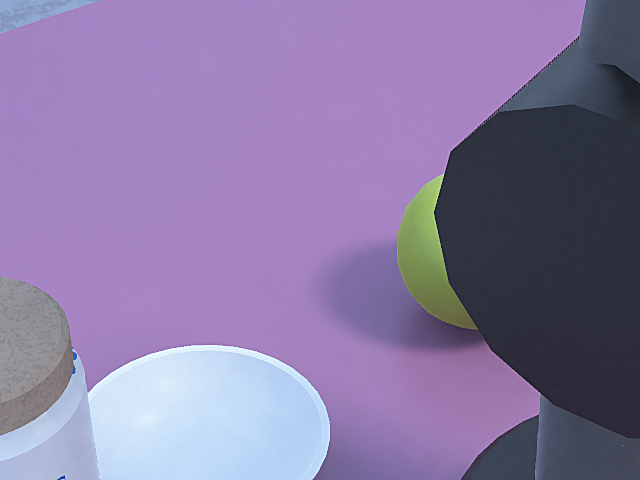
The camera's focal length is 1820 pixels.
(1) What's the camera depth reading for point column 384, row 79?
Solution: 847 millimetres
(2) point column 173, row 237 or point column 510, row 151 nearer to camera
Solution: point column 510, row 151
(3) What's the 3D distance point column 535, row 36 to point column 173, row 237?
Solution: 222 millimetres
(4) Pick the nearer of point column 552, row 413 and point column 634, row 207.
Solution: point column 634, row 207
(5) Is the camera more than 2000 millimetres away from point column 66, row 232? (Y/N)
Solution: N
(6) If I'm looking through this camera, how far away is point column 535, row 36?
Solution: 873 millimetres
